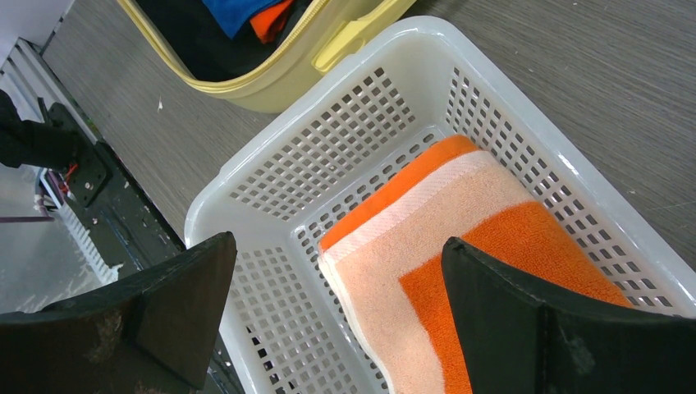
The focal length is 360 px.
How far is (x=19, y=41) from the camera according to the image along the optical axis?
0.656 m

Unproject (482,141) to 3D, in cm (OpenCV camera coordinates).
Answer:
(10.5, -4.6, 27.0)

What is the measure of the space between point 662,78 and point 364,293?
28.3 cm

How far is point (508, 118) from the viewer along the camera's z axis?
21.6 centimetres

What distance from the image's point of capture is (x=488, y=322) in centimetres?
10.2

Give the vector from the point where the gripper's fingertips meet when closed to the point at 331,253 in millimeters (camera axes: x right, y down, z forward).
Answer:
(-7, 26, 155)

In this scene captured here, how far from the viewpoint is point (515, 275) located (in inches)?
3.90

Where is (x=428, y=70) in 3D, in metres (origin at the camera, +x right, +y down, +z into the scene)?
(0.063, -0.097, 0.263)

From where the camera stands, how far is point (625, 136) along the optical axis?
0.896 ft

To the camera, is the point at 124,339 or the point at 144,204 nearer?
the point at 124,339

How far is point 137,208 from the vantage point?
47.6cm

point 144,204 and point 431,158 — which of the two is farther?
point 144,204

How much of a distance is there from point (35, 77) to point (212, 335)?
0.748 metres

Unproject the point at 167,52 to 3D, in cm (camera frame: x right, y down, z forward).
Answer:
(-16.3, -13.7, 32.4)

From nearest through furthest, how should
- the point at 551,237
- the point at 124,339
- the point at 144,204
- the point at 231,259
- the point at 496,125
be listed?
the point at 124,339, the point at 231,259, the point at 551,237, the point at 496,125, the point at 144,204

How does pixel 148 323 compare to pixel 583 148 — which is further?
pixel 583 148

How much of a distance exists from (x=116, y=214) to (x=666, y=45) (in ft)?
2.035

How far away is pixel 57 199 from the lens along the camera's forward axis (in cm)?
54.9

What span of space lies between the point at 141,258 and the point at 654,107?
1.825ft

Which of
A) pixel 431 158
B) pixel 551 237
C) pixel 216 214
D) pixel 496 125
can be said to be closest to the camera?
pixel 551 237

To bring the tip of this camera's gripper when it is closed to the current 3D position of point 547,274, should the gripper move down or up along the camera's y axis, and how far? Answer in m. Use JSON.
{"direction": "down", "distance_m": 0.025}

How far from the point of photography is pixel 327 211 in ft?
1.191

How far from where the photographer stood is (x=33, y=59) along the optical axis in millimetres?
629

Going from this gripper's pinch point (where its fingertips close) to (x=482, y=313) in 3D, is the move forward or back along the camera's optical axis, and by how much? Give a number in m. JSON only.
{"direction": "back", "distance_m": 0.043}

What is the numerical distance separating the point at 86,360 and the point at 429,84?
273 millimetres

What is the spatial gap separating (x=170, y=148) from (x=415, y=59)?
1.160 feet

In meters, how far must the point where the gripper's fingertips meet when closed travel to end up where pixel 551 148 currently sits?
0.138
